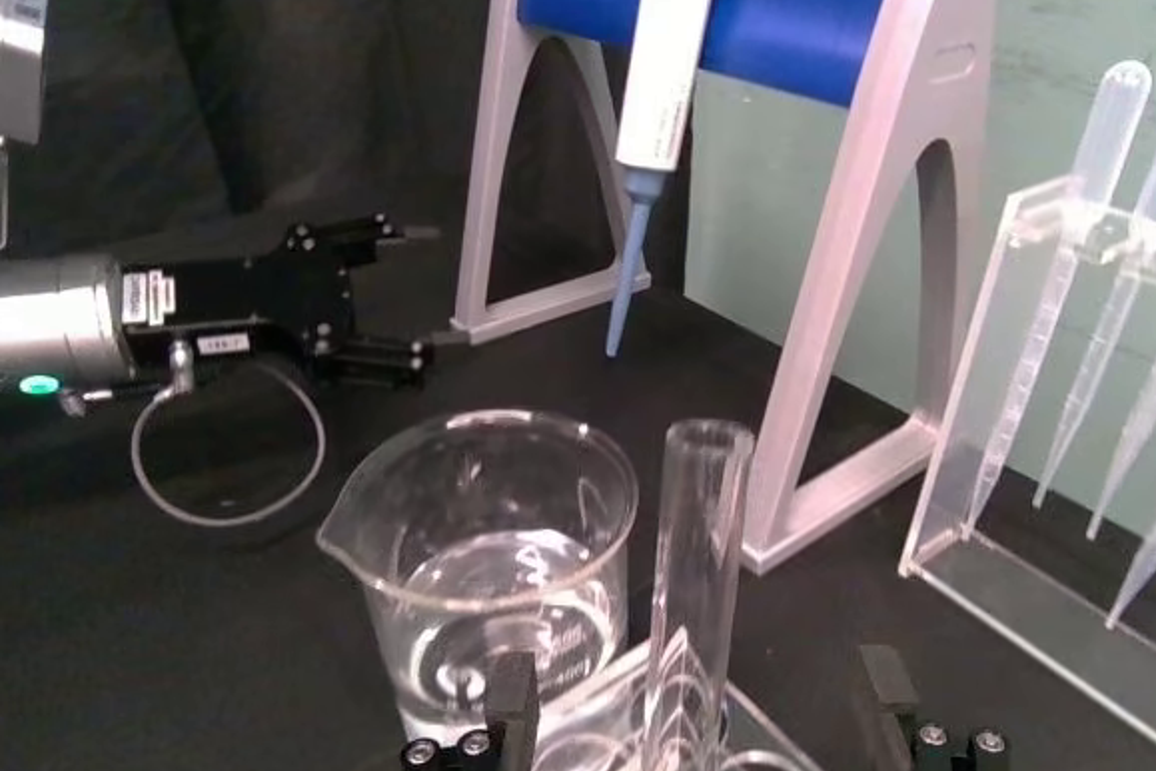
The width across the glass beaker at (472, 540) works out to 0.09 metres.
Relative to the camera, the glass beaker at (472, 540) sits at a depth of 0.30 metres.
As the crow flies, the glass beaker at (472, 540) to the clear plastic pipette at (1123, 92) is 0.27 metres.
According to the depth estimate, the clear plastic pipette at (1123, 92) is 0.25 metres from the camera.
